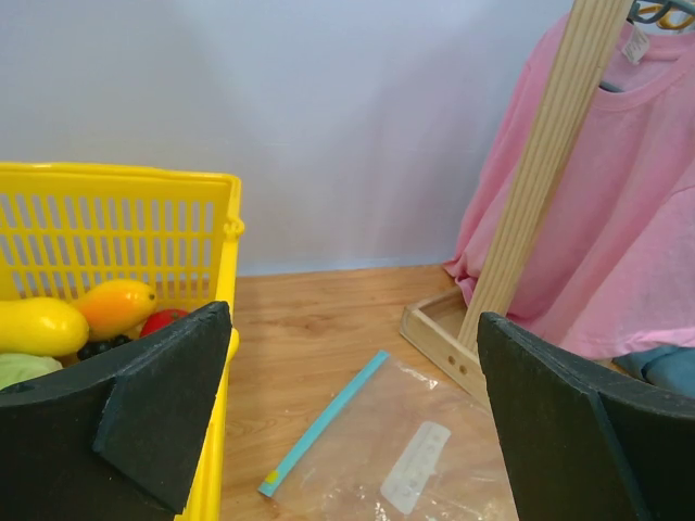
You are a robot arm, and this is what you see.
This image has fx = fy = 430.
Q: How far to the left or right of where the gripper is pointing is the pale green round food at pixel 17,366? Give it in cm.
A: 34.2 cm to the left
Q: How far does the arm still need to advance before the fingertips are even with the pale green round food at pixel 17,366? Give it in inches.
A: 4.1 in
